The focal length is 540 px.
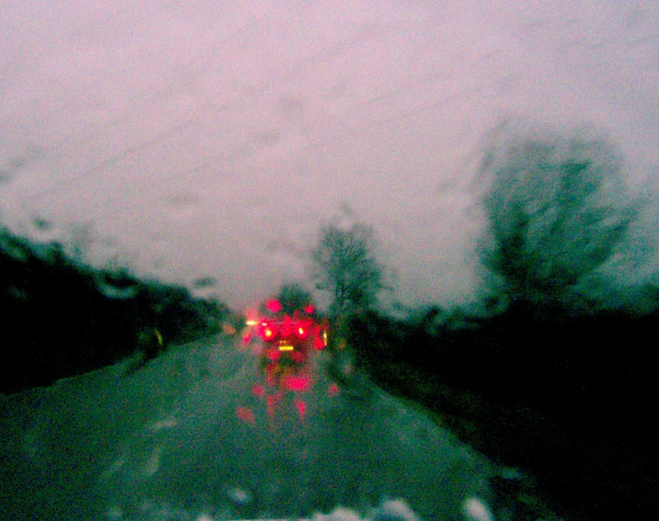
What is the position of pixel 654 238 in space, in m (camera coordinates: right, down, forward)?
(8.69, -0.50, 15.78)

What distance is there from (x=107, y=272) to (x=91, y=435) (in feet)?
101

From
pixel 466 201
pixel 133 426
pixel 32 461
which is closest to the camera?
pixel 32 461

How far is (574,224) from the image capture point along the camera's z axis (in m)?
15.3

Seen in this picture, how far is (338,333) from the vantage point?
29.1 m

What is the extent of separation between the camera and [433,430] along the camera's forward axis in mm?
7274

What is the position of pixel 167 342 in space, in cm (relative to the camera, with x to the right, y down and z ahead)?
(-883, 439, 2792)

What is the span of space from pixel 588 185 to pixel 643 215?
7.05 feet

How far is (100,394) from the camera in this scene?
35.5ft

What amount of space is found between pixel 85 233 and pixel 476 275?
2141cm

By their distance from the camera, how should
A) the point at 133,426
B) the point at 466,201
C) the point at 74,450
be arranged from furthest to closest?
the point at 466,201
the point at 133,426
the point at 74,450

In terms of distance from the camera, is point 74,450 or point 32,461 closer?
point 32,461

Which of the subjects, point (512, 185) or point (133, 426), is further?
point (512, 185)

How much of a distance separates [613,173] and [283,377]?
11472 mm

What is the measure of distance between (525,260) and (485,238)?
68.1 inches

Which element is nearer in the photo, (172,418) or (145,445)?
(145,445)

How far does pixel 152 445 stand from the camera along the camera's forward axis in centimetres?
652

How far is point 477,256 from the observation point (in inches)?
764

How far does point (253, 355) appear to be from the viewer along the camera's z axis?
1850 centimetres

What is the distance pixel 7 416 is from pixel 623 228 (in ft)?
48.2

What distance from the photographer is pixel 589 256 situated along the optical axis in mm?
14929

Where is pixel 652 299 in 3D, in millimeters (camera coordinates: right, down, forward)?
(6062, 805, 10942)

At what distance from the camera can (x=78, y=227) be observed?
2834 centimetres
